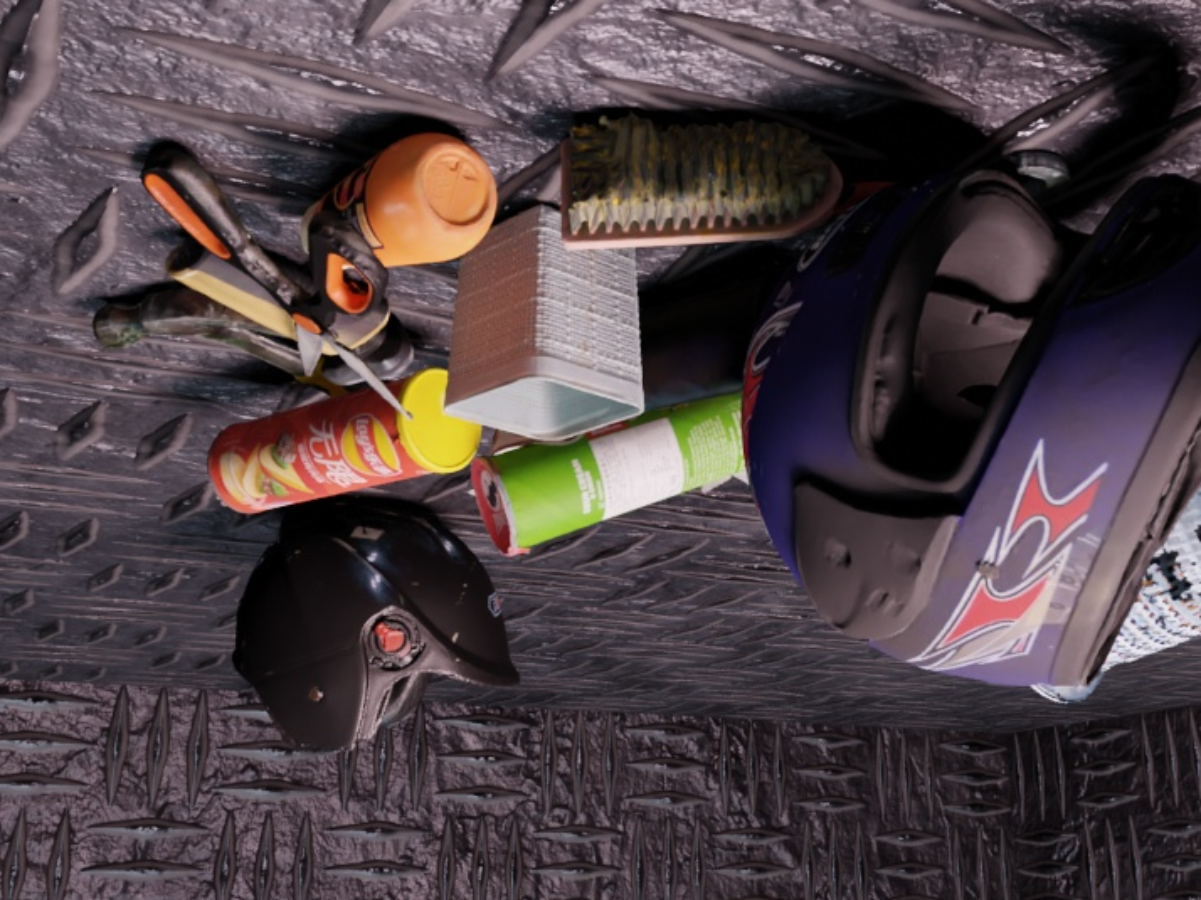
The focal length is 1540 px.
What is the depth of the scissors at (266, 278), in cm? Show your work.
Edge pixels: (152, 145), (407, 414)
Actual size across the line of sight ≈ 20.7 cm
Size in pixels = sqrt((407 - 152)^2 + (414 - 145)^2) = 371 px
Depth = focal length * actual size / size in pixels = 1540 * 20.7 / 371 = 85.9 cm
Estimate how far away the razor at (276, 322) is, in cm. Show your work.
Edge pixels: (166, 269), (414, 361)
Actual size across the line of sight ≈ 16.5 cm
Size in pixels = sqrt((414 - 166)^2 + (361 - 269)^2) = 265 px
Depth = focal length * actual size / size in pixels = 1540 * 16.5 / 265 = 95.9 cm
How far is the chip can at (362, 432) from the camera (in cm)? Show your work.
Edge pixels: (218, 498), (477, 425)
Actual size across the line of sight ≈ 19.0 cm
Size in pixels = sqrt((477 - 218)^2 + (498 - 425)^2) = 269 px
Depth = focal length * actual size / size in pixels = 1540 * 19.0 / 269 = 108.8 cm
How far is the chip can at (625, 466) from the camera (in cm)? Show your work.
Edge pixels: (481, 511), (742, 435)
Actual size across the line of sight ≈ 19.4 cm
Size in pixels = sqrt((742 - 481)^2 + (511 - 435)^2) = 272 px
Depth = focal length * actual size / size in pixels = 1540 * 19.4 / 272 = 109.8 cm
